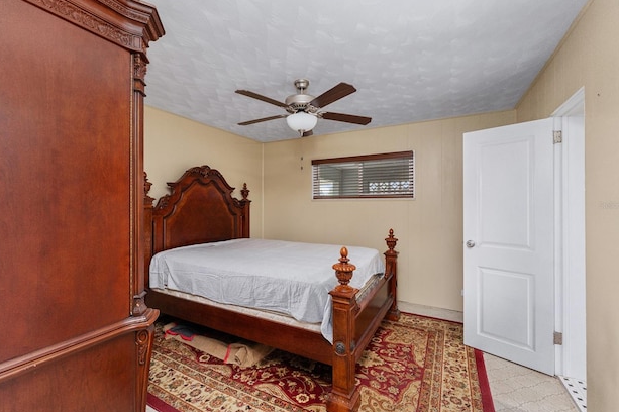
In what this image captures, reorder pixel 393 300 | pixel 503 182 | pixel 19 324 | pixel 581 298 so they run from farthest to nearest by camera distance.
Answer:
1. pixel 393 300
2. pixel 503 182
3. pixel 581 298
4. pixel 19 324

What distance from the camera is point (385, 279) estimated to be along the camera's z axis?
289 centimetres

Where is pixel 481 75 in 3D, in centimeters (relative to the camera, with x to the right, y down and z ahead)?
(149, -113, 232)

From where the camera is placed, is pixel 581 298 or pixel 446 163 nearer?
pixel 581 298

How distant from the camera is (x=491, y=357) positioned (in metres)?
2.36

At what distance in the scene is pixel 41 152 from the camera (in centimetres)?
82

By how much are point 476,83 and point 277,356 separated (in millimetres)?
3072

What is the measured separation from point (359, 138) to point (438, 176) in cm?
121

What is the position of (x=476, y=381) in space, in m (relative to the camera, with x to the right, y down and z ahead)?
(1.27, 1.33, 2.05)

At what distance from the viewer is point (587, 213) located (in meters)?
1.62

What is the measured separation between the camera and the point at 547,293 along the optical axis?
2.12 metres

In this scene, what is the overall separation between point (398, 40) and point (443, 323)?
2.92 m

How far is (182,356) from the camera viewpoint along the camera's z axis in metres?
2.43

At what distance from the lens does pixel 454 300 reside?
336 centimetres

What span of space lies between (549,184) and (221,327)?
9.61 ft

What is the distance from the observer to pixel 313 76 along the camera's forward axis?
7.56 feet

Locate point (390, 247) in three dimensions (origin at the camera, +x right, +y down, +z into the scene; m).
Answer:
(0.95, 0.49, 3.17)

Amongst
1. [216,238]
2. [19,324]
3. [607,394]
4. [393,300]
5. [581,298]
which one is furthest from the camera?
[216,238]

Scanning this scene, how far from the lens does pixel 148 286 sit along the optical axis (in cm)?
283

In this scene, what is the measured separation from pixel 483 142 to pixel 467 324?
5.64ft

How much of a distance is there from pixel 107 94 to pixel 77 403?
1.07 meters

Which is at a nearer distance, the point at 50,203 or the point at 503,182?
the point at 50,203

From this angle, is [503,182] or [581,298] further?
[503,182]
